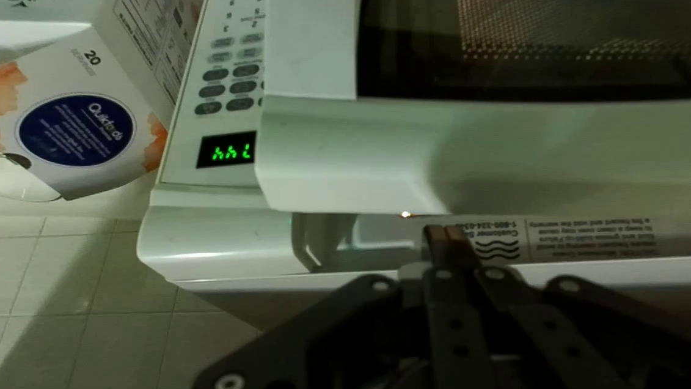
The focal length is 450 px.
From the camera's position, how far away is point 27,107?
0.280m

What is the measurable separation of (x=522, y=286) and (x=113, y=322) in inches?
22.13

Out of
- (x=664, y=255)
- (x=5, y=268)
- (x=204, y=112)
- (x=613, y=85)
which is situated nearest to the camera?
(x=613, y=85)

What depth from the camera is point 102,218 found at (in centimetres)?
63.4

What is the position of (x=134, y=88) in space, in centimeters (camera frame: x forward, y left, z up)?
(30.7, 14.1, 7.1)

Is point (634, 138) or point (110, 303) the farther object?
point (110, 303)

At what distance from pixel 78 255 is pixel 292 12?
0.590m

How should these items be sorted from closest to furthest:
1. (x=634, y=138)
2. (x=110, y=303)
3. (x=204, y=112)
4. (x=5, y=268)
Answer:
1. (x=634, y=138)
2. (x=204, y=112)
3. (x=110, y=303)
4. (x=5, y=268)

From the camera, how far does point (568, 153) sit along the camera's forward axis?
0.462 feet

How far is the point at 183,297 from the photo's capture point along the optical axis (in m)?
0.553

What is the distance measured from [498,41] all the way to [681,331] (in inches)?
4.92

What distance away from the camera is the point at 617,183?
140mm

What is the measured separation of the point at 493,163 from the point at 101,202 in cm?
58.3

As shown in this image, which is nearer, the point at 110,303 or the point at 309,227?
the point at 309,227

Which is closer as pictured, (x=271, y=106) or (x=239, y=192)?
(x=271, y=106)

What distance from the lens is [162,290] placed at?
0.563 m

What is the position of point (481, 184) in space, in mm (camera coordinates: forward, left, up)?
(144, -44, 3)

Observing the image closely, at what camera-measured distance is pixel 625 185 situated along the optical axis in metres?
0.140

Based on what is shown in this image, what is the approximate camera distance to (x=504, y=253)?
20.7 centimetres

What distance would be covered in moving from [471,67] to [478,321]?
0.112 m

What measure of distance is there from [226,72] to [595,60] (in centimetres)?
18.9

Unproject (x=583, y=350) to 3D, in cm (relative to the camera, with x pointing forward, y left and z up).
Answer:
(8.6, -4.7, -3.1)

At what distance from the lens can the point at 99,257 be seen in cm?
60.4
